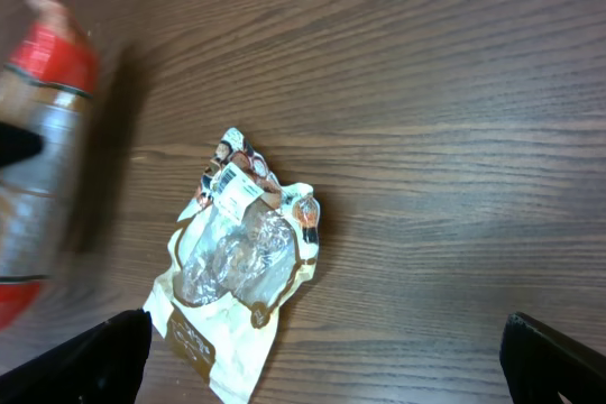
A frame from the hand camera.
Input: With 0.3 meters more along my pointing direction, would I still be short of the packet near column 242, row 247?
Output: No.
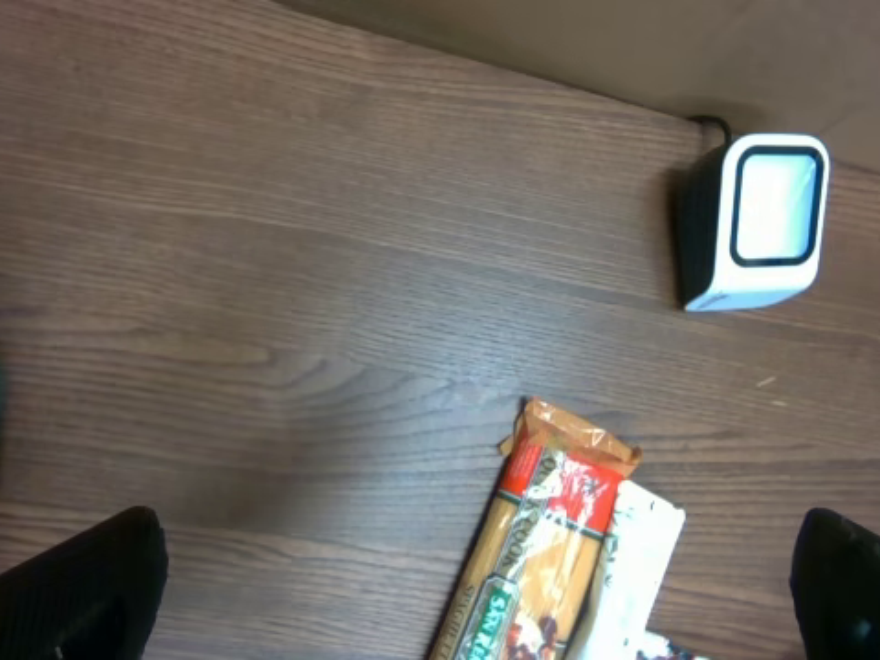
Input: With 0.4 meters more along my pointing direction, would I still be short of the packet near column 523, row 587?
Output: No.
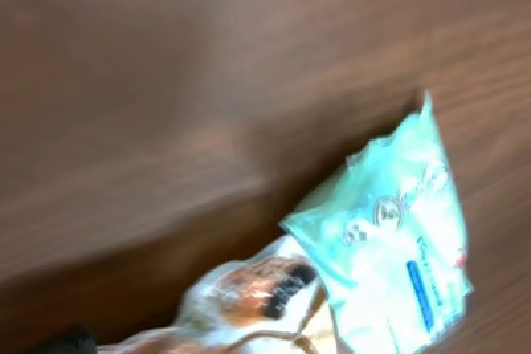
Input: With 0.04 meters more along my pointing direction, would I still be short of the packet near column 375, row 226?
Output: Yes.
